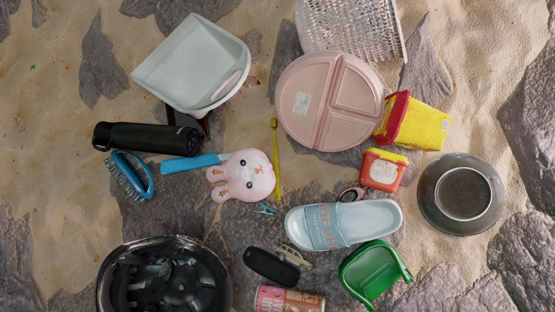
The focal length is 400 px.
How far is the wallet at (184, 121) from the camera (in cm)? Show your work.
Opposite edges: (165, 104), (209, 140)
True span across the view ≈ 13.4 cm
Apparent span = √((209 − 165)² + (140 − 104)²) = 57 px
Distance from the camera = focal length × true span ÷ apparent span = 400 × 13.4 ÷ 57 = 94.0 cm
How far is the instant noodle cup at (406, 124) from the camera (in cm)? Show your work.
Opposite edges: (382, 114), (446, 136)
True span across the view ≈ 13.9 cm
Apparent span = √((446 − 382)² + (136 − 114)²) = 68 px
Distance from the camera = focal length × true span ÷ apparent span = 400 × 13.9 ÷ 68 = 81.8 cm
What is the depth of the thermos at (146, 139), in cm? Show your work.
Opposite edges: (92, 134), (200, 141)
True span across the view ≈ 24.5 cm
Apparent span = √((200 − 92)² + (141 − 134)²) = 108 px
Distance from the camera = focal length × true span ÷ apparent span = 400 × 24.5 ÷ 108 = 90.7 cm
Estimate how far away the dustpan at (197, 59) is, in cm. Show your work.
Opposite edges: (165, 103), (234, 35)
True span across the view ≈ 21.1 cm
Apparent span = √((234 − 165)² + (103 − 35)²) = 97 px
Distance from the camera = focal length × true span ÷ apparent span = 400 × 21.1 ÷ 97 = 87.0 cm
